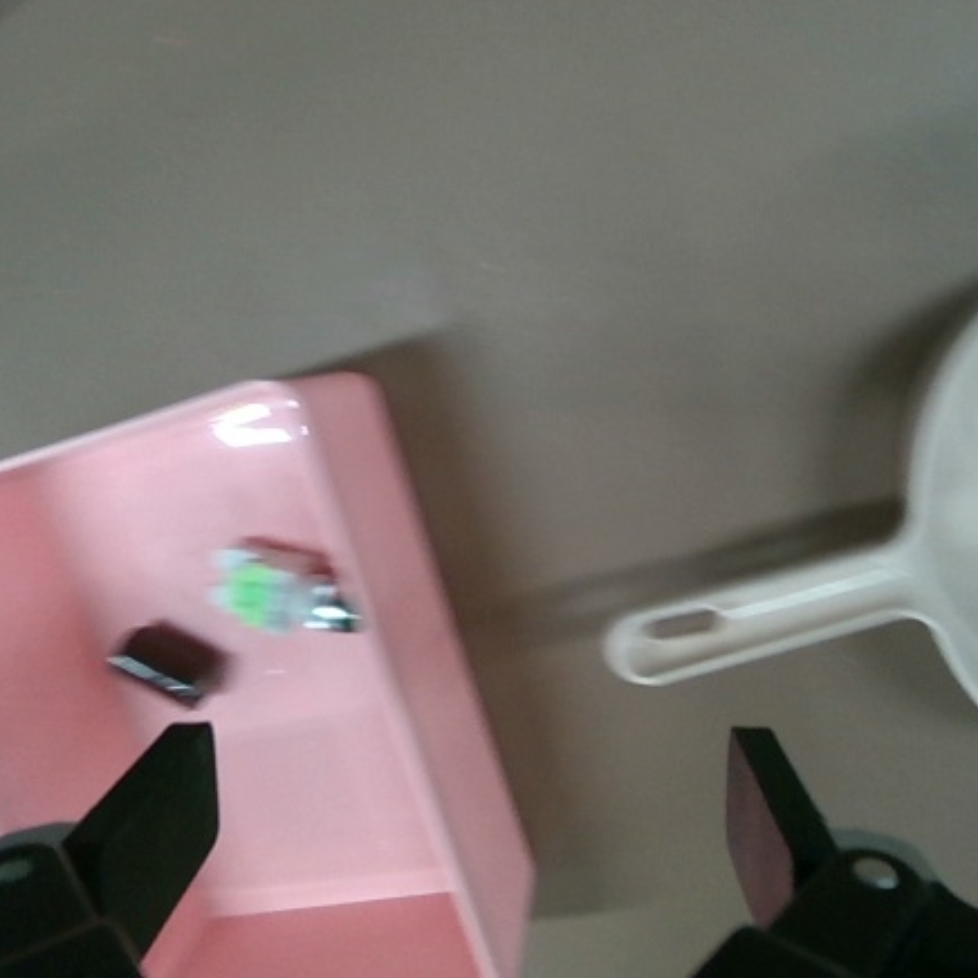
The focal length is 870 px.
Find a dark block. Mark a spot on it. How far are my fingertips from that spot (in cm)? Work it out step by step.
Where the fingertips would meet: pixel (472, 778), depth ≈ 16.4 cm
Dark block: pixel (160, 662), depth ≈ 49.3 cm
Forward = object depth - fingertip depth = 49.3 - 16.4 = 32.9 cm
Right of the fingertips ≈ -19.9 cm
Down from the fingertips ≈ 5.9 cm
Total distance = √(forward² + right² + down²) = √(32.9² + (-19.9)² + 5.9²) = 38.9 cm
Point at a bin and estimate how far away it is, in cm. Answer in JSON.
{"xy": [420, 662], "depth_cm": 40.6}
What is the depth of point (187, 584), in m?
0.49
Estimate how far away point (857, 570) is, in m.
0.36
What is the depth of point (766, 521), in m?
0.42
